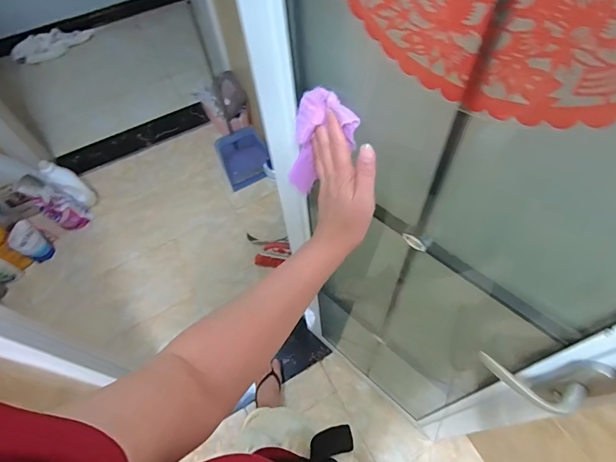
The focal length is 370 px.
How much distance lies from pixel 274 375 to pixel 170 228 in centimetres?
76.9

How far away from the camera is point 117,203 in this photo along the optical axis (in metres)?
1.720

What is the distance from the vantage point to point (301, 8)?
375 millimetres

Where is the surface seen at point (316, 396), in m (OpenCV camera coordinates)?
(0.030, 0.562, 1.275)

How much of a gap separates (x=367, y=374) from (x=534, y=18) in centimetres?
120.8

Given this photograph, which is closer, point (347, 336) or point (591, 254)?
point (591, 254)

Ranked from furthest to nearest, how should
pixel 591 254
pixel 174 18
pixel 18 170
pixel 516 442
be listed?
pixel 174 18 → pixel 18 170 → pixel 516 442 → pixel 591 254

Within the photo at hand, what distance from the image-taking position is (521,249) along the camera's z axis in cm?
76.5

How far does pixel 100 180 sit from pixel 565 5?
1.936 m

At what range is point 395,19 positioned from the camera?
0.924 feet

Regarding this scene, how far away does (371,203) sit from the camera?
0.398 m

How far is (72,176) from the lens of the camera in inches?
63.99

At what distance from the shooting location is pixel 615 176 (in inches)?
24.81

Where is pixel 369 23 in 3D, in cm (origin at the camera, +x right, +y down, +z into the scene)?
(5.0, -16.8, 30.0)

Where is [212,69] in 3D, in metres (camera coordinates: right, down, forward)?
(-0.434, -0.739, 1.723)

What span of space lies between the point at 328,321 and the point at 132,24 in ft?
6.841

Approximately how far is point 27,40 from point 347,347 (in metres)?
2.455

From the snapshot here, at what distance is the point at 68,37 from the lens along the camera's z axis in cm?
223.4

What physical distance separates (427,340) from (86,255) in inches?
54.88

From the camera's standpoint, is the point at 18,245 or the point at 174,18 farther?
the point at 174,18

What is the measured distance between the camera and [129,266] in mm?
1541

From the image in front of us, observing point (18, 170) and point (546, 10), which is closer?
point (546, 10)

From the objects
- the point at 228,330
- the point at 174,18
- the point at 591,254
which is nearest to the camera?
the point at 228,330
